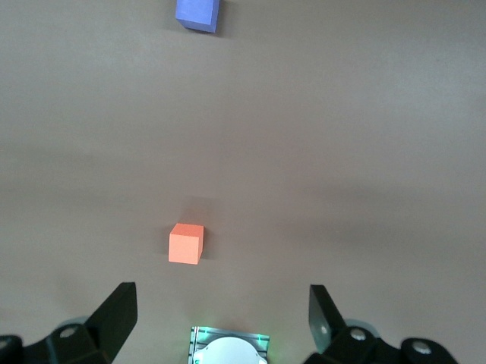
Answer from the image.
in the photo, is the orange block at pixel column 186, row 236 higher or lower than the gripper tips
higher

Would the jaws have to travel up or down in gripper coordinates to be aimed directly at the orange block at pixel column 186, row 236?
down

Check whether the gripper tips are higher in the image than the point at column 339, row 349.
yes

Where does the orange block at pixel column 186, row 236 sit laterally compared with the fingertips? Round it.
left 10 centimeters

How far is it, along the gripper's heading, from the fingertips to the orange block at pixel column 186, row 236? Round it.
42 centimeters

